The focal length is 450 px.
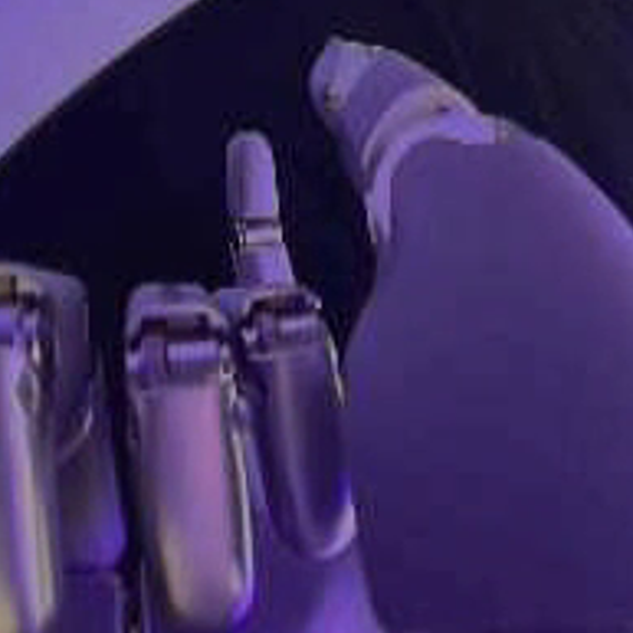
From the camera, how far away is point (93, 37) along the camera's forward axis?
22.4 cm

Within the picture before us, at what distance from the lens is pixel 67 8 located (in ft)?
0.613

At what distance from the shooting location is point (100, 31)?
0.225m

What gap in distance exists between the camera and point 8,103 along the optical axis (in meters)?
0.197

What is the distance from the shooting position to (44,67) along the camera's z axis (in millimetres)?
204
